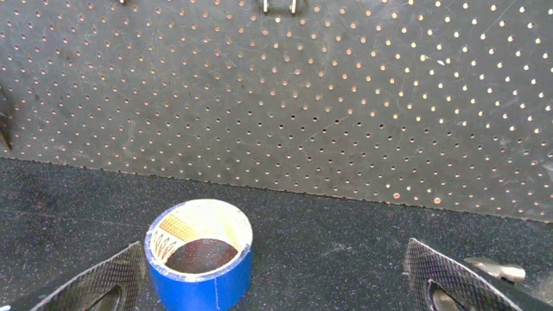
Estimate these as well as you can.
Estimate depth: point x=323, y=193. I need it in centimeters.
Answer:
37.4 centimeters
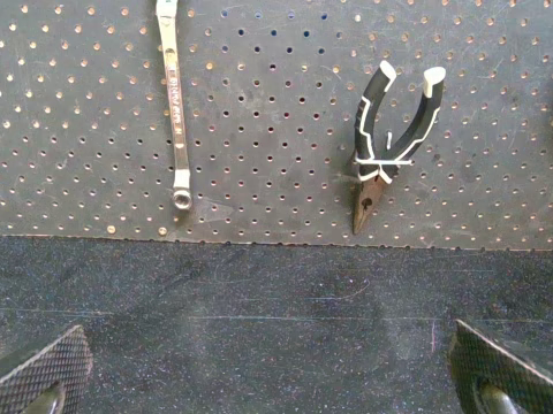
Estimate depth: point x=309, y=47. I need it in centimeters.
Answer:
29.8 centimeters
